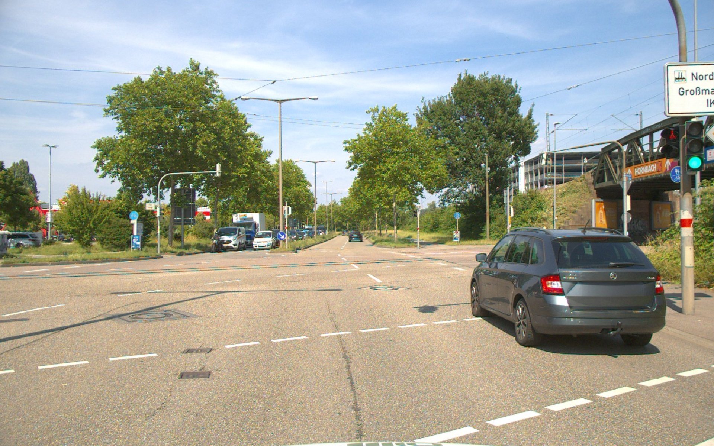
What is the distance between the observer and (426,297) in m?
12.7

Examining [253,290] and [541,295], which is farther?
[253,290]

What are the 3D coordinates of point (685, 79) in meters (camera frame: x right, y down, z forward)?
(5.42, -2.24, 10.08)

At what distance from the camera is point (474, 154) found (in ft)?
200

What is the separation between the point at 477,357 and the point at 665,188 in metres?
62.4

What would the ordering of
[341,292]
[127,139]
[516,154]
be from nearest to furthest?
[341,292]
[127,139]
[516,154]

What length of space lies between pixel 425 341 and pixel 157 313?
16.8 feet

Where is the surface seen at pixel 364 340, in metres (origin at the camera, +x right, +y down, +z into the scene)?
(0.02, 1.54, 8.00)

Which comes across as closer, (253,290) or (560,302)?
(560,302)

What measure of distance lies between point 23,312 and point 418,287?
8.52 metres

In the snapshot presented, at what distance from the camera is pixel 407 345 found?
762 centimetres

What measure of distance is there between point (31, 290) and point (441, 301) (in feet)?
33.3

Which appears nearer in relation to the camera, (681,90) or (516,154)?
(681,90)

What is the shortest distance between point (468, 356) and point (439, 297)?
572 cm

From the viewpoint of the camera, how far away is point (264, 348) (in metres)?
7.42

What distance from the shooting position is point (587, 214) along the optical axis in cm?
5594

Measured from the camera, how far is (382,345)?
25.2ft

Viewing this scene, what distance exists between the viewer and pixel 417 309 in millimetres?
10922

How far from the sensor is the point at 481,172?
200 ft

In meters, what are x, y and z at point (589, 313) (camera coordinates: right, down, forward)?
(2.53, 1.00, 6.72)

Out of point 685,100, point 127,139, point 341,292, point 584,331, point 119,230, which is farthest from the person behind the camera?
point 119,230

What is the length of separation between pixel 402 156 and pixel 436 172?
154 inches

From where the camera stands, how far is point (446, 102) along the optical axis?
231 feet
